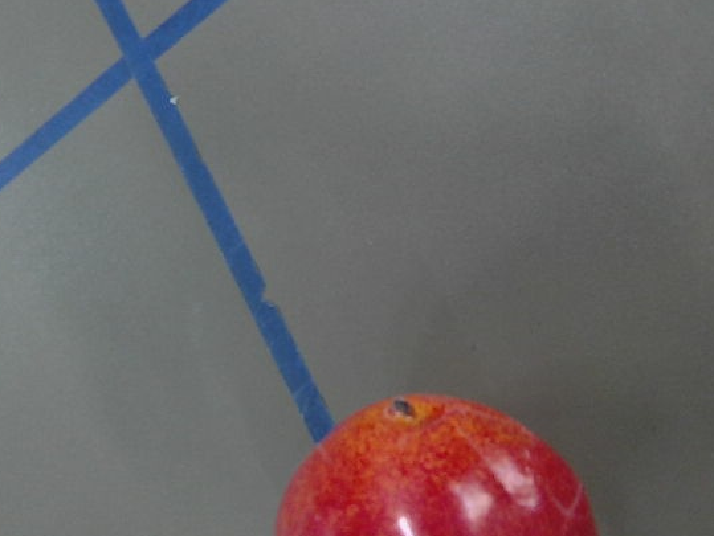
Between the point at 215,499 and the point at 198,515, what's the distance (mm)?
About 10 mm, straight-line.
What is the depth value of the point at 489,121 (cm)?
That's 18.6 cm.
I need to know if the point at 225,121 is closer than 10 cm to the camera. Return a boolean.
False
